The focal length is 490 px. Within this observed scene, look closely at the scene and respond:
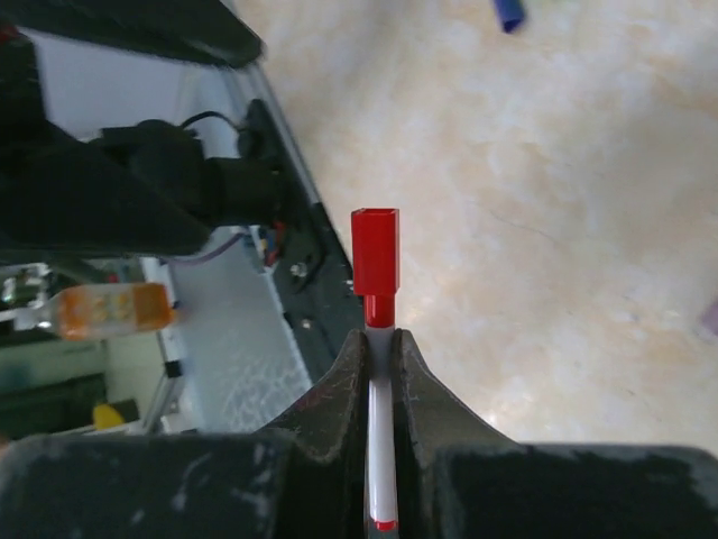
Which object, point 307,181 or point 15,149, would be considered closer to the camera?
point 15,149

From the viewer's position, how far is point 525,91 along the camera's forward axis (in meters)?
0.248

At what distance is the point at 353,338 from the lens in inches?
5.16

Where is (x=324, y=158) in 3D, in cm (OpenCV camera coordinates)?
(-2.8, -9.4, 41.8)

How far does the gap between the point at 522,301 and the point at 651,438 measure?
0.297 ft

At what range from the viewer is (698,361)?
7.50 inches

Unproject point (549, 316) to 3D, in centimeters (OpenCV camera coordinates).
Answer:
(10.1, 2.5, 24.9)

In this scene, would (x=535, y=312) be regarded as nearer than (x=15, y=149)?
No

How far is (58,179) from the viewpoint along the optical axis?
190mm

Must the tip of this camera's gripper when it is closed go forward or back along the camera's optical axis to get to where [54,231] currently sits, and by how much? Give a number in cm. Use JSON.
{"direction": "forward", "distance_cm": 3.0}

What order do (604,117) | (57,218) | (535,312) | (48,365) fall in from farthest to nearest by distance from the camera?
(48,365) → (535,312) → (604,117) → (57,218)

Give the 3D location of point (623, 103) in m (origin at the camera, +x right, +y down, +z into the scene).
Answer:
(0.118, -0.074, 0.207)

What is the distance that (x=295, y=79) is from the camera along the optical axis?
44.9 cm

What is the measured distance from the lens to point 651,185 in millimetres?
200

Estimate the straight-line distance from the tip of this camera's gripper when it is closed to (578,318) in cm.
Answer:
13.3

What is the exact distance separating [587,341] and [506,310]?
5.1 cm

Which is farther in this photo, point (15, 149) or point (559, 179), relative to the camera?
point (559, 179)

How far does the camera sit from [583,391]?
23.5 centimetres

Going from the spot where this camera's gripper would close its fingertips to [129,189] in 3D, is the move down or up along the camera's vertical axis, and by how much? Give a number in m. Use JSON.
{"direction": "up", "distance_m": 0.053}

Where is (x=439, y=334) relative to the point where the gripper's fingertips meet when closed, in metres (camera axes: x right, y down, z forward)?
(0.045, 0.021, 0.171)

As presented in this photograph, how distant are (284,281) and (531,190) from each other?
0.927ft

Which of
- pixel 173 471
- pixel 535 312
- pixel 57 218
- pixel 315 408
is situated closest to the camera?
pixel 173 471

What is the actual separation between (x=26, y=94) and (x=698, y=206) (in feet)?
0.853

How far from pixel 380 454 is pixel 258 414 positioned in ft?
1.568

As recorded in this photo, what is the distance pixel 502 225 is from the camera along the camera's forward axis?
269 millimetres

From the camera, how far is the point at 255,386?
1.869 ft

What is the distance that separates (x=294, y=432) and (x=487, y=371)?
0.767 ft
